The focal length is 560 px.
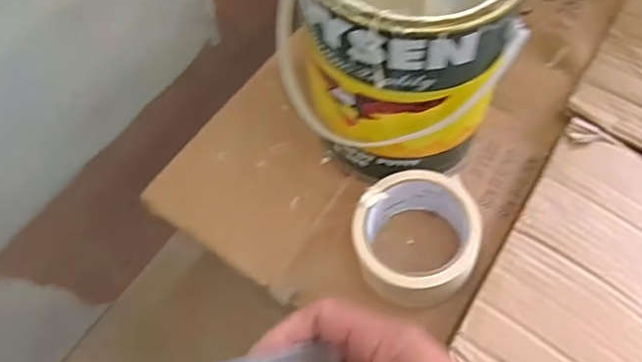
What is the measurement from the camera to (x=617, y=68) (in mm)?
496

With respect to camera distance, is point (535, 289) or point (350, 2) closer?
point (350, 2)

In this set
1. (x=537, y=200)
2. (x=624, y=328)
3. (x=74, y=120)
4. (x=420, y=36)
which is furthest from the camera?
(x=74, y=120)

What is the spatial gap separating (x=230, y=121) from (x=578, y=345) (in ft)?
1.136

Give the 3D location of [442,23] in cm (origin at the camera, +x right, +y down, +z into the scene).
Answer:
(7.3, -9.5, 32.3)

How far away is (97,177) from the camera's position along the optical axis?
2.327 feet

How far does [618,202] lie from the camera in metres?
0.444

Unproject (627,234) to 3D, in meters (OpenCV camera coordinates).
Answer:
(0.252, 0.045, 0.431)

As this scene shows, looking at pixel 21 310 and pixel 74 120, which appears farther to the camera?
pixel 21 310

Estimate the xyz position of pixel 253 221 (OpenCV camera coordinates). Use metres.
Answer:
(-0.055, 0.033, 0.493)

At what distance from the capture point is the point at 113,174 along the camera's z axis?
72.6 cm

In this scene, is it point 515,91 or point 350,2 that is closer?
point 350,2

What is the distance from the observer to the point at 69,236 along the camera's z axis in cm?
72.5

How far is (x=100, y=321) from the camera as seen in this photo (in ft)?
2.798

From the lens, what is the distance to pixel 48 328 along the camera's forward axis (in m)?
0.791

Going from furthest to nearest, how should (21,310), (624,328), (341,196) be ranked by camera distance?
(21,310) → (341,196) → (624,328)

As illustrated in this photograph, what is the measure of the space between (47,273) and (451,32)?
1.994ft

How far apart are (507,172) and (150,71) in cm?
43.0

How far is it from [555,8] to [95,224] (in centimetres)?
60.3

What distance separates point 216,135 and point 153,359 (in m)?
0.493

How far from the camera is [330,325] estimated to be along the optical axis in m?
0.296

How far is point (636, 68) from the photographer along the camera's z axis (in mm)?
494

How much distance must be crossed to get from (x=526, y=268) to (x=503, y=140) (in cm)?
13.9
